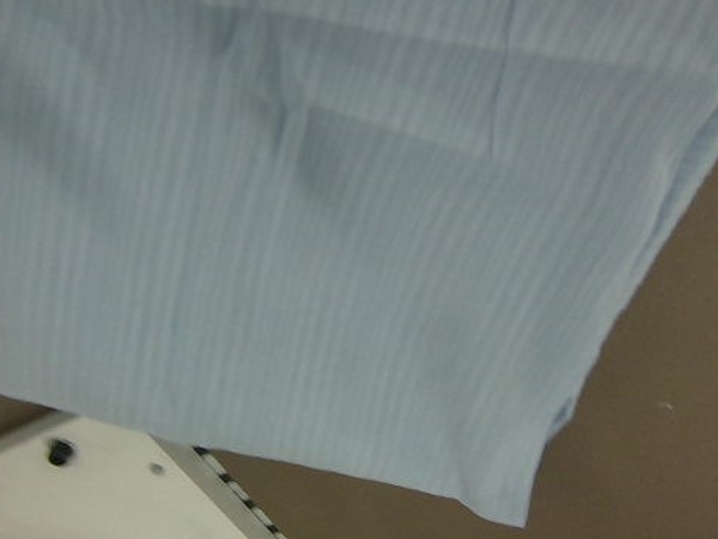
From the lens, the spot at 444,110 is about 9.2 in away.
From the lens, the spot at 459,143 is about 9.4 in away.
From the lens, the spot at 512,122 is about 9.3 in away.
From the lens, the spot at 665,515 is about 12.9 in away.
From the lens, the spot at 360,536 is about 14.1 in away.
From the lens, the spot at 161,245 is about 10.5 in away.
